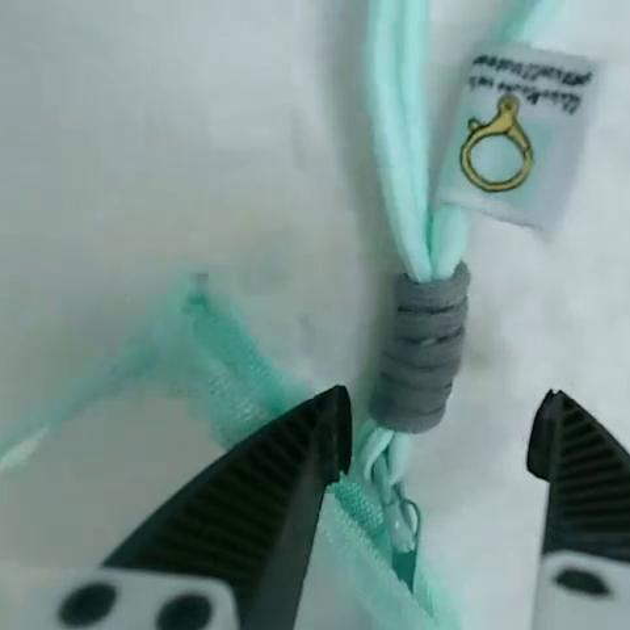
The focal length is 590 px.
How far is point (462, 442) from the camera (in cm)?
16.4
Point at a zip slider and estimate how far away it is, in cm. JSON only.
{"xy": [403, 526], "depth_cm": 16.0}
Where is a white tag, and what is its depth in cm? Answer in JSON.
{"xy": [515, 138], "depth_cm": 12.8}
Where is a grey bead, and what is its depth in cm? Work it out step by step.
Pixel: (423, 347)
Opposite edges: (405, 432), (436, 281)
Size in the image = sqrt((436 - 405)**2 + (432 - 281)**2) = 154 px
Actual size ~ 3.9 cm
Depth = focal length * actual size / size in the image = 590 * 3.9 / 154 = 14.9 cm
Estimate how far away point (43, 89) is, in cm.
12.7
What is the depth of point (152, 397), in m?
0.155
